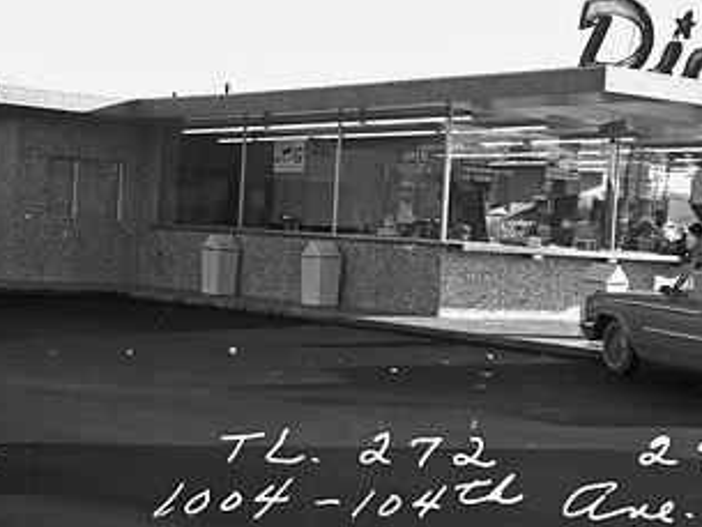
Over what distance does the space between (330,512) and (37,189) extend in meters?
21.2

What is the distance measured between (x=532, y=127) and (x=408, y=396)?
10337 mm

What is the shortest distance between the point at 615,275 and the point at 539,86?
285cm

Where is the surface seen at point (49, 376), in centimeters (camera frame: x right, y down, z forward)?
(-264, 99, 1336)

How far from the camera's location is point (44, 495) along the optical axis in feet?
25.9

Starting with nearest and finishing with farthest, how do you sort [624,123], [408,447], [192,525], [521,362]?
[192,525] < [408,447] < [521,362] < [624,123]

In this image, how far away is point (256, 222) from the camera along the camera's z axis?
26.1m

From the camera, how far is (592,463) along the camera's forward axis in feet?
31.7

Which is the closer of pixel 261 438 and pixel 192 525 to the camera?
pixel 192 525

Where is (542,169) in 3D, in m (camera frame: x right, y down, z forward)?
(2.91, -1.44, 22.85)

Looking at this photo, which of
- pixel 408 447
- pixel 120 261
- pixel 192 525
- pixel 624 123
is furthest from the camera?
pixel 120 261

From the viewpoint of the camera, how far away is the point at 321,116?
24581 millimetres

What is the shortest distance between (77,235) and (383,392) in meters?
16.1

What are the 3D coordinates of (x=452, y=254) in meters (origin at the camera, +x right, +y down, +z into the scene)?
(1.48, -0.13, 22.02)

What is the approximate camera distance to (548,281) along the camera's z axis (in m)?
22.8

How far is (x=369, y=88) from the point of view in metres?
22.2

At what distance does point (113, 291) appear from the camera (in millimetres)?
26855

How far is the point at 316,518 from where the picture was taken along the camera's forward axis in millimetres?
7628

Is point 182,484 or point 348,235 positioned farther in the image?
point 348,235

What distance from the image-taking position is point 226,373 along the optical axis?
14.2 m

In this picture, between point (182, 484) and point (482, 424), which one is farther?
point (482, 424)

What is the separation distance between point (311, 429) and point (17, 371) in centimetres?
404

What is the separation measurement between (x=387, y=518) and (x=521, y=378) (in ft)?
24.4
